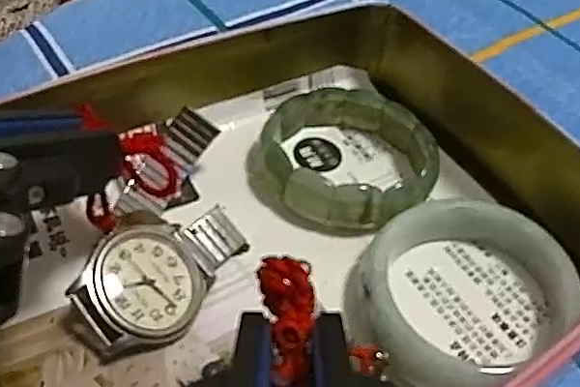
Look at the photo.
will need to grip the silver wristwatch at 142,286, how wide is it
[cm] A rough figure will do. Probably around 3 cm.
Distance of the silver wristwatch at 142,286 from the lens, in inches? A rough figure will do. 7 in.
